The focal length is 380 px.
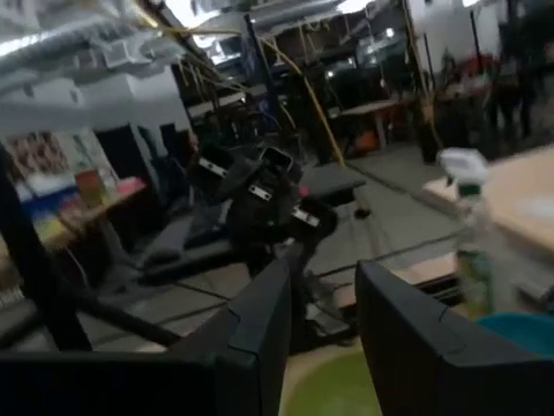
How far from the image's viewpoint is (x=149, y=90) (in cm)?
473.2

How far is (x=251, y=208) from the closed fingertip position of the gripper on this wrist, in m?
0.380

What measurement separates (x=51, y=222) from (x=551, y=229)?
2.734 metres

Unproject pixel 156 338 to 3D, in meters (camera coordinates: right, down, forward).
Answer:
(-0.204, 0.220, 0.638)

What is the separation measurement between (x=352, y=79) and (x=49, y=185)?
3946 millimetres

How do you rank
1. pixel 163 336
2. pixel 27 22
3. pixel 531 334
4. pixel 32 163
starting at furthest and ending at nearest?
pixel 27 22 → pixel 32 163 → pixel 163 336 → pixel 531 334

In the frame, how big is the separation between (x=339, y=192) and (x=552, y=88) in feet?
11.529

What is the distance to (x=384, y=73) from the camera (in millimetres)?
5172

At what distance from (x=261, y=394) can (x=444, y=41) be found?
564.8 cm

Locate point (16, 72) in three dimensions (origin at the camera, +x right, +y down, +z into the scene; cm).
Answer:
(-282.0, -147.0, 412.1)

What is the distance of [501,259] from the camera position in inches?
19.49

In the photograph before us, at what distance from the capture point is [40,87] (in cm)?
434.5

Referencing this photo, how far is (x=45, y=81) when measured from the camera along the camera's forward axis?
4.356 metres

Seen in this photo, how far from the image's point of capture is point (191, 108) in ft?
15.907

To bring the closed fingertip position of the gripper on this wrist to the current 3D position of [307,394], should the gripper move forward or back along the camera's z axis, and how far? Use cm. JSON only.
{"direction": "forward", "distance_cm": 34.8}

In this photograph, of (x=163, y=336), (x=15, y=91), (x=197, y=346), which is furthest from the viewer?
(x=15, y=91)

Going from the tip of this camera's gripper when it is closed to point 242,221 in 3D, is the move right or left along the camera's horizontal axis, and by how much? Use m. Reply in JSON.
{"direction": "left", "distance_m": 0.059}

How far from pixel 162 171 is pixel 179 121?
743 mm

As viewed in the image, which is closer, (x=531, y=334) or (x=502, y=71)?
(x=531, y=334)

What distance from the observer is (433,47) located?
4835 millimetres

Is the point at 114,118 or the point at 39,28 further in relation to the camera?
the point at 114,118

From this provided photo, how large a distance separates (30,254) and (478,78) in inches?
188.73

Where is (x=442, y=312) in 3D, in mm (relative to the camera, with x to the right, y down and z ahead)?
(32, 20, 72)

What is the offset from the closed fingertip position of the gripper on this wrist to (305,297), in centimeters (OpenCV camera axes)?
(3.5, 13.3, 53.1)

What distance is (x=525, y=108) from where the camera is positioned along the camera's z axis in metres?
3.699

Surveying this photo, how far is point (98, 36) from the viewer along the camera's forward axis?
4.190 metres

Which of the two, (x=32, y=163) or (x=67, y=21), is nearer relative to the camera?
(x=32, y=163)
